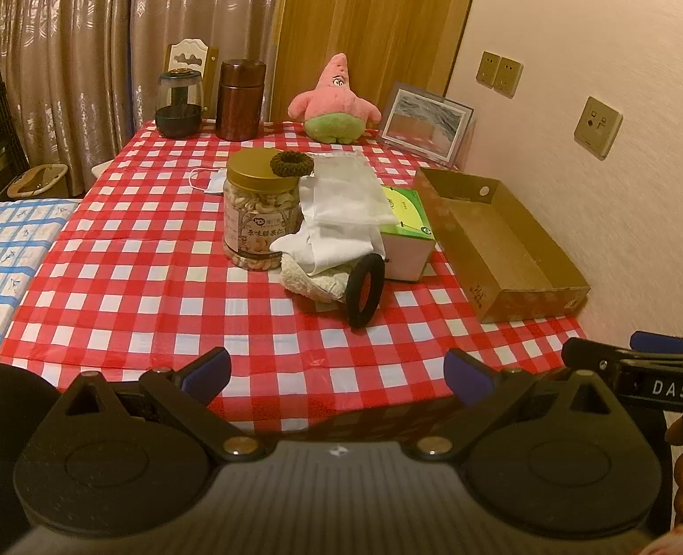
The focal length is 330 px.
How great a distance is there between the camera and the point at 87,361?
27.0 centimetres

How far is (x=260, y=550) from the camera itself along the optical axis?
3.4 cm

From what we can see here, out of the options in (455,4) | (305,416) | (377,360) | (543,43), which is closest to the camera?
(305,416)

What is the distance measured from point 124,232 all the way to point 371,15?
30.76 inches

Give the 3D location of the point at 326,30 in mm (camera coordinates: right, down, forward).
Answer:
(-36, -639, 681)

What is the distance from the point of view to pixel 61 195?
1.430 metres

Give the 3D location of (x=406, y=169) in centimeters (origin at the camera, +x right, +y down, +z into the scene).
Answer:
(15.4, -25.5, 74.2)

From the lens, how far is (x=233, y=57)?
4.250 ft

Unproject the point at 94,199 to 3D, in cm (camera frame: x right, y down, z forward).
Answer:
(-44.7, -13.9, 46.3)

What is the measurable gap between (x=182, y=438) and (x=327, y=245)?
0.317 metres

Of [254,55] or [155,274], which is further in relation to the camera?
[254,55]

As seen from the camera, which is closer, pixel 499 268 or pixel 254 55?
pixel 499 268

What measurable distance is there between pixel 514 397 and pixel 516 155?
2.286 ft

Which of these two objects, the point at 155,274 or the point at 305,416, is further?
the point at 155,274

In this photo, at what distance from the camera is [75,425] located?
51mm

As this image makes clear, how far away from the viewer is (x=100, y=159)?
1.494 meters

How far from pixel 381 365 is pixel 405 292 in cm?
12.6

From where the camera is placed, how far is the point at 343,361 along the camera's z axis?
345 mm

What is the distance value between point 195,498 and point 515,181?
29.14 inches

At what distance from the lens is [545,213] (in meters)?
0.542

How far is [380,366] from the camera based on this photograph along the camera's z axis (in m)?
0.349

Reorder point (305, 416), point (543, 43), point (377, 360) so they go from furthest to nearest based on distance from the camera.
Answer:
point (543, 43)
point (377, 360)
point (305, 416)

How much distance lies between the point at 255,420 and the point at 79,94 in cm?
200.2
